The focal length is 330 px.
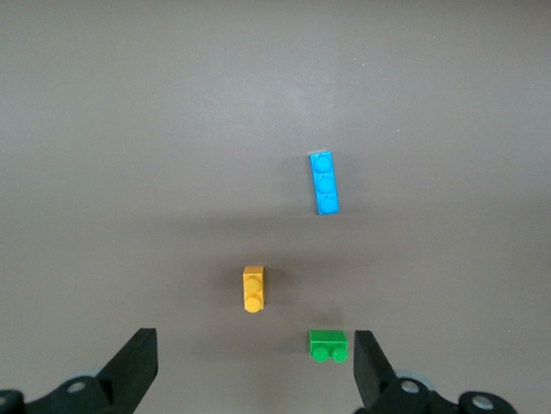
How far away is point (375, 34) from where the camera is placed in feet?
1.680

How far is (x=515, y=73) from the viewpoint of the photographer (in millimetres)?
522

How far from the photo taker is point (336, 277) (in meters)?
0.580

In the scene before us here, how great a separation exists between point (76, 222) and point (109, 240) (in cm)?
6.3

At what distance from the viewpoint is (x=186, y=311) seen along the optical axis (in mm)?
591

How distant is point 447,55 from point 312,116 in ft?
0.755

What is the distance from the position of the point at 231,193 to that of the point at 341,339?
0.311 m

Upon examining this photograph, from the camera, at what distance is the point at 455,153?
543 mm

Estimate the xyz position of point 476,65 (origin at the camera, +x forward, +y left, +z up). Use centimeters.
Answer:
(52.0, -31.2, 22.7)

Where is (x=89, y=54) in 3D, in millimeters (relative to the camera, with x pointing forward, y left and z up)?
(517, 295, 243)

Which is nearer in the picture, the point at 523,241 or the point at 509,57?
the point at 509,57

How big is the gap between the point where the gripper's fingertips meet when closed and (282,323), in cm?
45.3

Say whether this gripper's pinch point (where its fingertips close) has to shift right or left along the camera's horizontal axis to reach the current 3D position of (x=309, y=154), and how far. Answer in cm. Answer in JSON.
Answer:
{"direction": "right", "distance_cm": 6.1}

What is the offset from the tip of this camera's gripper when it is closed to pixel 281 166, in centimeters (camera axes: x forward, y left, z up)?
(38.2, -1.7, 13.5)

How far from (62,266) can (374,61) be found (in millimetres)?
624

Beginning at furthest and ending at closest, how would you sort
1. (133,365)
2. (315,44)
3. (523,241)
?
(523,241) → (315,44) → (133,365)

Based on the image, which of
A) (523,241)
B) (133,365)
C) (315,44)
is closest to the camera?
(133,365)

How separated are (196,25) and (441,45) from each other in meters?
0.380

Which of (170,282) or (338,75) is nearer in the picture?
(338,75)

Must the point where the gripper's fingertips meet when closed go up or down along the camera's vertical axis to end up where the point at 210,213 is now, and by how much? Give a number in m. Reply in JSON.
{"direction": "up", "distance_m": 0.058}

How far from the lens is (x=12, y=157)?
21.40 inches

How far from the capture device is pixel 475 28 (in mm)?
511

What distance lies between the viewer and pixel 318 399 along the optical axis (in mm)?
622

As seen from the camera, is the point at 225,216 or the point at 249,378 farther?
the point at 249,378

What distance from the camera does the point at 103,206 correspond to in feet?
1.830

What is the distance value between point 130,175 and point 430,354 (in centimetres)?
61.7

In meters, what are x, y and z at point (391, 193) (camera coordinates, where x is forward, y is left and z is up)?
(0.554, -0.188, 0.028)
